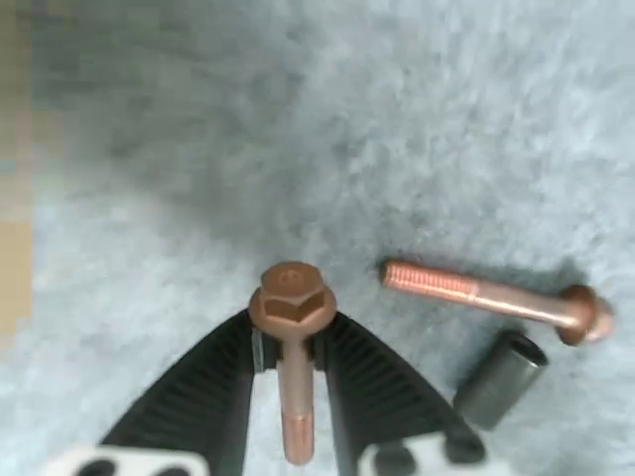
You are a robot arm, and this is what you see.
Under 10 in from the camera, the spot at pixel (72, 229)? Yes
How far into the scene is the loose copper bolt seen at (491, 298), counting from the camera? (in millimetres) 144 mm
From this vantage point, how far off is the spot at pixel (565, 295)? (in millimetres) 154 mm
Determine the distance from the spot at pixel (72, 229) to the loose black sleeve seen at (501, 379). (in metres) 0.150 m
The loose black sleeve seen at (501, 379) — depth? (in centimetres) 16.6 cm
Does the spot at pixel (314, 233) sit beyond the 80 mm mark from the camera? Yes
